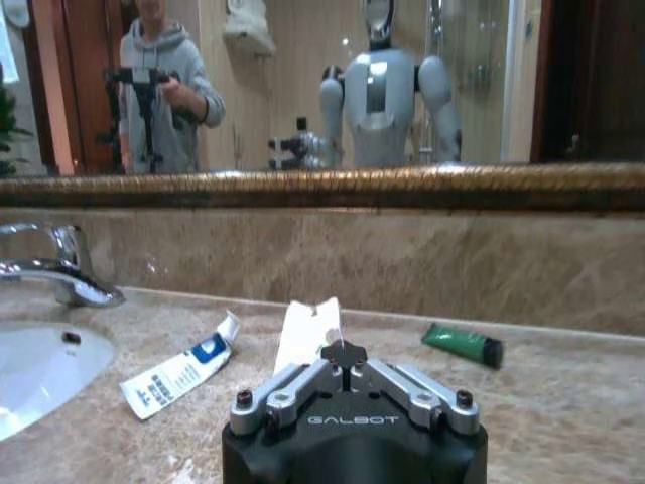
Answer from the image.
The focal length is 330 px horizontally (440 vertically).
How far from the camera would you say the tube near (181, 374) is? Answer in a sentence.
It's roughly 0.392 metres from the lens.

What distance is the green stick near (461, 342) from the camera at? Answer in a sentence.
The camera is 0.421 metres from the green stick near (461, 342).

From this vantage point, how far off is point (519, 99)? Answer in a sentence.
The depth is 1.747 metres.

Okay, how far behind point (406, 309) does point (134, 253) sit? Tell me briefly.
Roughly 0.141 metres farther from the camera.

